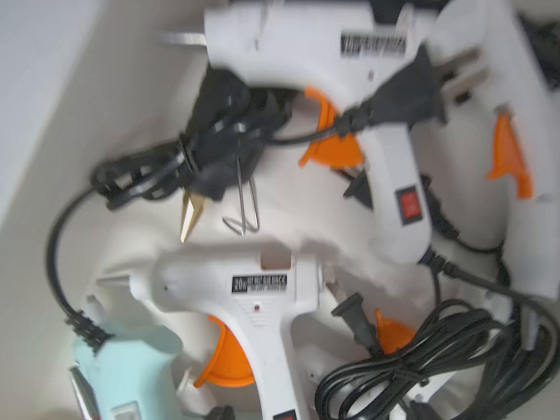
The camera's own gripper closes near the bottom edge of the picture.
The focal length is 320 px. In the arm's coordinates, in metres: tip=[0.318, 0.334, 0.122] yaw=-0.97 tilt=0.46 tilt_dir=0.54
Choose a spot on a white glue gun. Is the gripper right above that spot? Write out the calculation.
White glue gun: pixel (265, 301)
Where the gripper would land: (294, 333)
Gap right in the image ≈ -0.014 m
Gap up in the image ≈ 0.016 m
Image right, in the arm's axes = (cos(yaw), sin(yaw)) = (cos(-0.97), sin(-0.97)) = (0.565, -0.825)
Image up, in the arm's axes = (-sin(yaw), cos(yaw)) = (0.825, 0.565)
Move = gap right × image right + gap up × image up = -0.014 × (0.565, -0.825) + 0.016 × (0.825, 0.565) = (0.005, 0.021) m
New position = tip + move = (0.318, 0.334) + (0.005, 0.021) = (0.323, 0.355) m
Length of the move = √(0.005² + 0.021²) = 0.022 m
Lined up (within 0.02 m)? 0.022 ≥ 0.02, so no
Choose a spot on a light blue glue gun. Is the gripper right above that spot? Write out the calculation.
Light blue glue gun: pixel (125, 380)
Where the gripper would land: (294, 333)
Gap right in the image ≈ -0.075 m
Gap up in the image ≈ -0.013 m
Image right, in the arm's axes = (cos(yaw), sin(yaw)) = (cos(-0.97), sin(-0.97)) = (0.565, -0.825)
Image up, in the arm's axes = (-sin(yaw), cos(yaw)) = (0.825, 0.565)
Move = gap right × image right + gap up × image up = -0.075 × (0.565, -0.825) + (-0.013) × (0.825, 0.565) = (-0.053, 0.055) m
New position = tip + move = (0.318, 0.334) + (-0.053, 0.055) = (0.265, 0.389) m
Length of the move = √((-0.053)² + 0.055²) = 0.076 m
Lined up (within 0.02 m)? 0.076 ≥ 0.02, so no
